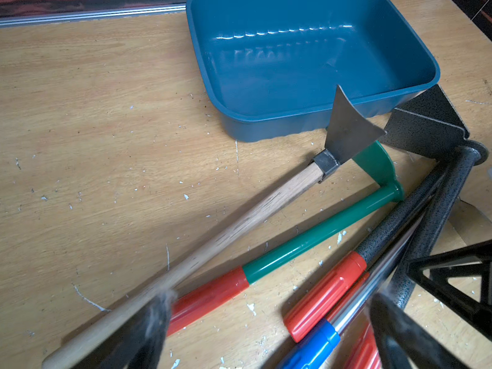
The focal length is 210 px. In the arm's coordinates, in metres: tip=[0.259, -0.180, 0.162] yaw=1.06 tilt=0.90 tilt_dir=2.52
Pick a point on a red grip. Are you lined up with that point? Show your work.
Red grip: pixel (221, 297)
Going straight down, the gripper lands at: (243, 292)
Error right in the picture ≈ -0.024 m
Error up in the picture ≈ -0.003 m
Picture right, in the arm's axes = (cos(yaw), sin(yaw)) = (cos(1.06), sin(1.06)) = (0.489, 0.872)
Picture up, in the arm's axes = (-sin(yaw), cos(yaw)) = (-0.872, 0.489)
Move = error right · picture right + error up · picture up = -0.024 · (0.489, 0.872) + (-0.003) · (-0.872, 0.489) = (-0.009, -0.022) m
Target = tip + move = (0.259, -0.180) + (-0.009, -0.022) = (0.250, -0.202) m
Length of the move = √((-0.009)² + (-0.022)²) = 0.024 m
Lined up (within 0.02 m)? 0.024 ≥ 0.02, so no
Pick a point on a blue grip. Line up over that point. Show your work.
Blue grip: pixel (311, 345)
Going straight down, the gripper lands at: (243, 292)
Error right in the picture ≈ 0.067 m
Error up in the picture ≈ -0.045 m
Picture right, in the arm's axes = (cos(yaw), sin(yaw)) = (cos(1.06), sin(1.06)) = (0.489, 0.872)
Picture up, in the arm's axes = (-sin(yaw), cos(yaw)) = (-0.872, 0.489)
Move = error right · picture right + error up · picture up = 0.067 · (0.489, 0.872) + (-0.045) · (-0.872, 0.489) = (0.072, 0.036) m
Target = tip + move = (0.259, -0.180) + (0.072, 0.036) = (0.331, -0.144) m
Length of the move = √(0.072² + 0.036²) = 0.080 m
Lined up already (within 0.02 m)? 0.080 ≥ 0.02, so no
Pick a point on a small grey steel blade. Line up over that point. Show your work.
Small grey steel blade: pixel (351, 130)
Going straight down, the gripper lands at: (243, 292)
Error right in the picture ≈ 0.102 m
Error up in the picture ≈ 0.147 m
Picture right, in the arm's axes = (cos(yaw), sin(yaw)) = (cos(1.06), sin(1.06)) = (0.489, 0.872)
Picture up, in the arm's axes = (-sin(yaw), cos(yaw)) = (-0.872, 0.489)
Move = error right · picture right + error up · picture up = 0.102 · (0.489, 0.872) + 0.147 · (-0.872, 0.489) = (-0.078, 0.161) m
Target = tip + move = (0.259, -0.180) + (-0.078, 0.161) = (0.181, -0.019) m
Length of the move = √((-0.078)² + 0.161²) = 0.179 m
Lined up already (within 0.02 m)? 0.179 ≥ 0.02, so no
